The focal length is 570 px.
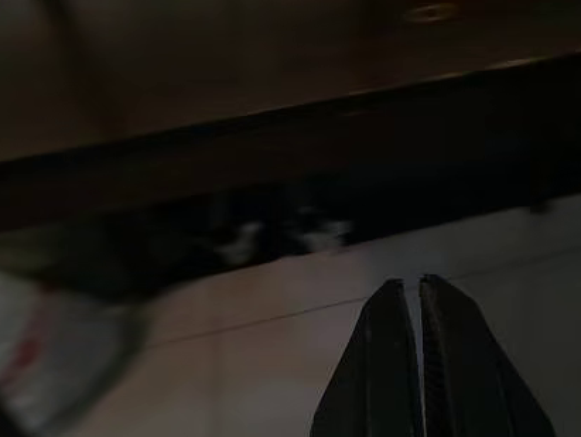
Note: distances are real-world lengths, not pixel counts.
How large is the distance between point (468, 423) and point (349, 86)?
15.09 inches

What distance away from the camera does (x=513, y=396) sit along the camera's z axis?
75mm

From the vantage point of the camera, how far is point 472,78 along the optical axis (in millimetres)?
423

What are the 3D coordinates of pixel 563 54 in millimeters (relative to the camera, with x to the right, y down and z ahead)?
(207, -125, 423)

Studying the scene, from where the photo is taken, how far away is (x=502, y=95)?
43.9 cm

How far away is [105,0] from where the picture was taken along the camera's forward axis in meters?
0.870

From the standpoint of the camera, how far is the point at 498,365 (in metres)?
0.079

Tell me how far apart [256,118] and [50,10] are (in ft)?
1.957

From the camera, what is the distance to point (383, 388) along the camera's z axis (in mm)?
75

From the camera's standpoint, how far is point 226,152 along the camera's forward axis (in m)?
0.444

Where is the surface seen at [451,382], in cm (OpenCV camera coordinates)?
(2.2, 2.2, 7.6)

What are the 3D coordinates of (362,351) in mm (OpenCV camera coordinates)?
(10, 19, 83)

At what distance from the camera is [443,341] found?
84 millimetres

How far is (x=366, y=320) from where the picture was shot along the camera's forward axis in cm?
9.1
